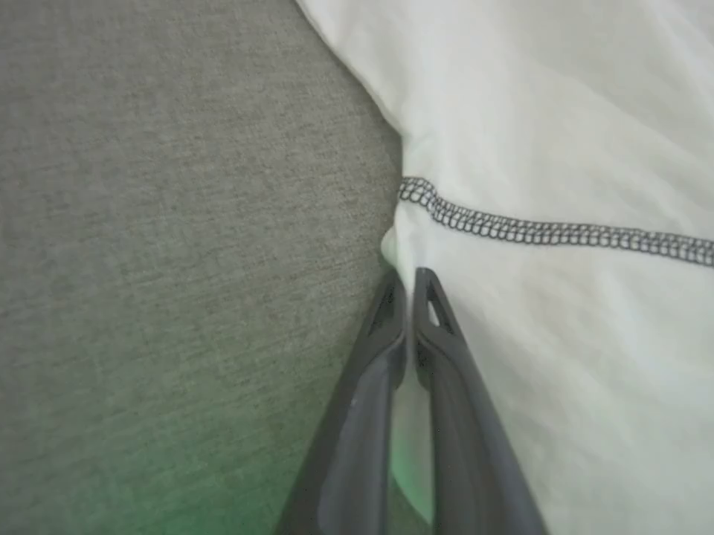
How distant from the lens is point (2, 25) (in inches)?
3.74

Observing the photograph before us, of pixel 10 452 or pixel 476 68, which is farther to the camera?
pixel 476 68

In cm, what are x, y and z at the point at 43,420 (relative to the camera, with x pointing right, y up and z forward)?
(-6.3, -3.1, 7.9)

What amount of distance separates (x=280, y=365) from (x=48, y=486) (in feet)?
0.163

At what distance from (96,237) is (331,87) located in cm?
7.3

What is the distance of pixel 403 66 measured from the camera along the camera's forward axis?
0.115 m

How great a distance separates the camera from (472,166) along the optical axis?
0.119m

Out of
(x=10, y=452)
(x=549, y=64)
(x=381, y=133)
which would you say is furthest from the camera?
(x=549, y=64)

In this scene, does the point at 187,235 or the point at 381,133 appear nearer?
the point at 187,235

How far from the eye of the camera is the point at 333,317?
92 millimetres

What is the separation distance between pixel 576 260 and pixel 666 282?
34 mm

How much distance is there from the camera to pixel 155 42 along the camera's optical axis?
3.97 inches

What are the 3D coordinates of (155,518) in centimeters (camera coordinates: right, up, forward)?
(-4.1, -5.1, 7.8)

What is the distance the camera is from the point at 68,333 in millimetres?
83

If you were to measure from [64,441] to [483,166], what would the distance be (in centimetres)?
13.1

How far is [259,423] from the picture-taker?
0.085 metres

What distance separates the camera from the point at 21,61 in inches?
3.69

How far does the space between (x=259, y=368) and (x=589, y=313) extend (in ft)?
0.321

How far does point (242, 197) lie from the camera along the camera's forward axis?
95 mm

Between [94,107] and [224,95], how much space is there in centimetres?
3.1

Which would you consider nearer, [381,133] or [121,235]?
[121,235]

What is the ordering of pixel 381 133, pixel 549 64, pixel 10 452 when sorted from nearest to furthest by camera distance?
1. pixel 10 452
2. pixel 381 133
3. pixel 549 64

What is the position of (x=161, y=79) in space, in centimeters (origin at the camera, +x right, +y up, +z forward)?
(-5.1, 5.0, 9.9)
